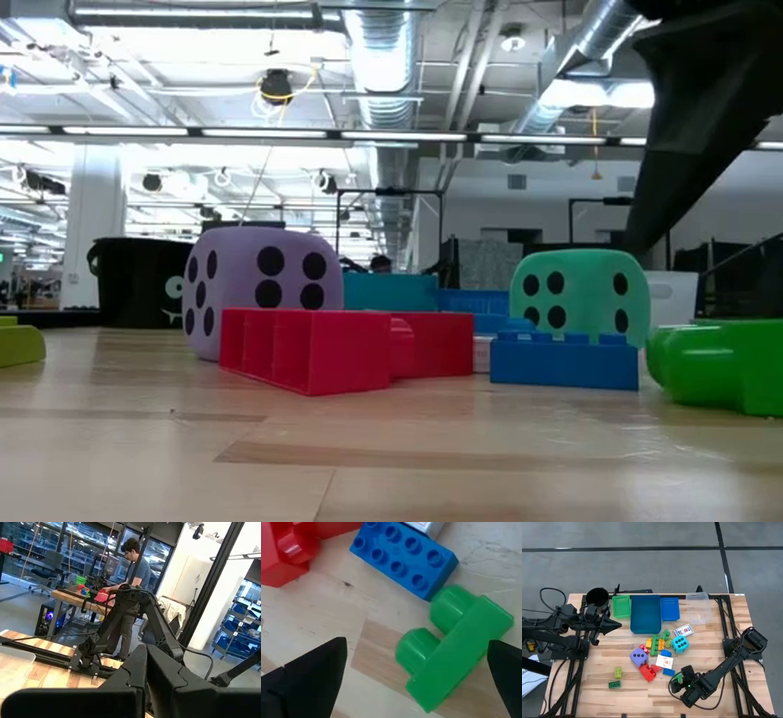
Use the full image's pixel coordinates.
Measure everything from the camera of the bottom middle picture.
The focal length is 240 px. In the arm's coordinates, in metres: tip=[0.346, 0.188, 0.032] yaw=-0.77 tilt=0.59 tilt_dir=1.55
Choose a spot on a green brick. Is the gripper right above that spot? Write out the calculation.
Green brick: at (455, 652)
Spot straight below the gripper: (431, 644)
Error right in the image ~ 0.013 m
Error up in the image ~ -0.002 m
Image right, in the arm's axes = (cos(yaw), sin(yaw)) = (cos(-0.77), sin(-0.77)) = (0.718, -0.696)
Image up, in the arm's axes = (-sin(yaw), cos(yaw)) = (0.696, 0.718)
Move = error right * image right + error up * image up = 0.013 * (0.718, -0.696) + (-0.002) * (0.696, 0.718) = (0.008, -0.010) m
Goal = tip + move = (0.346, 0.188) + (0.008, -0.010) = (0.354, 0.178) m
Length of the move = sqrt(0.008**2 + (-0.010)**2) = 0.013 m
Lined up (within 0.02 m)? 0.013 < 0.02, so yes
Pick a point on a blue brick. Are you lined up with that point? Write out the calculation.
Blue brick: at (404, 553)
Spot straight below the gripper: (431, 644)
Error right in the image ~ -0.018 m
Error up in the image ~ 0.054 m
Image right, in the arm's axes = (cos(yaw), sin(yaw)) = (cos(-0.77), sin(-0.77)) = (0.718, -0.696)
Image up, in the arm's axes = (-sin(yaw), cos(yaw)) = (0.696, 0.718)
Move = error right * image right + error up * image up = -0.018 * (0.718, -0.696) + 0.054 * (0.696, 0.718) = (0.025, 0.051) m
Goal = tip + move = (0.346, 0.188) + (0.025, 0.051) = (0.371, 0.239) m
Length of the move = sqrt(0.025**2 + 0.051**2) = 0.057 m
Lined up (within 0.02 m)? 0.057 >= 0.02, so no
